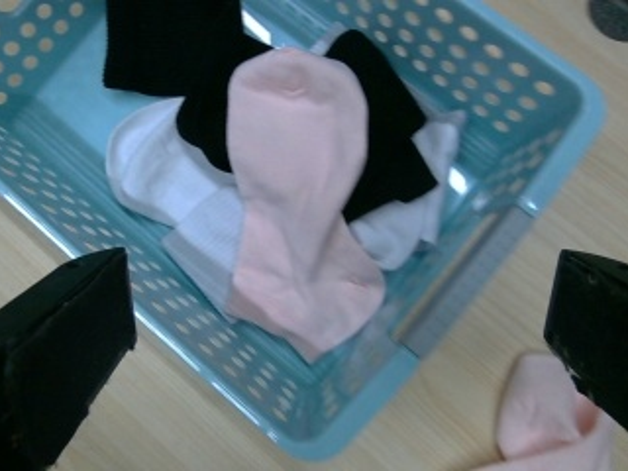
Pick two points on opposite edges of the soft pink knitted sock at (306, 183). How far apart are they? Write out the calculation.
Physical span ≈ 17.2 cm
Edges: (306, 53), (306, 360)
Span in pixels = 360 − 53 = 307 px
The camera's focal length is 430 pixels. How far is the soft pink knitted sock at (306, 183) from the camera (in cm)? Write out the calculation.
Depth = focal length × physical span / span in pixels = 430 × 17.2 / 307 = 24.1 cm
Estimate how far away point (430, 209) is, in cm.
24.2
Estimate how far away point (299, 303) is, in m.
0.250
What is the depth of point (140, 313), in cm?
18.9
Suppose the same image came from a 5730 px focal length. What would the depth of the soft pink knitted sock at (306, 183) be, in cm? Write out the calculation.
Depth = focal length × physical span / span in pixels = 5730 × 17.2 / 307 = 321.0 cm
